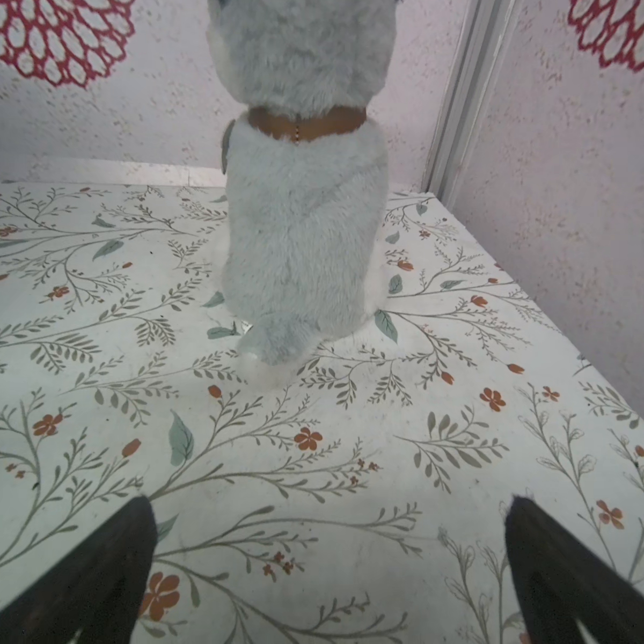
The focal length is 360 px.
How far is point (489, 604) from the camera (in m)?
0.157
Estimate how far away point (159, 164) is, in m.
0.453
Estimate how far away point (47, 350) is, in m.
0.227
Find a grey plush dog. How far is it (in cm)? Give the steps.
Position in the image: (305, 234)
Endpoints: (226, 183), (388, 183)
Size in the image = 388 - 226 = 162 px
Actual size ~ 10.4 cm
Depth = focal length * actual size / size in the image = 360 * 10.4 / 162 = 23.1 cm
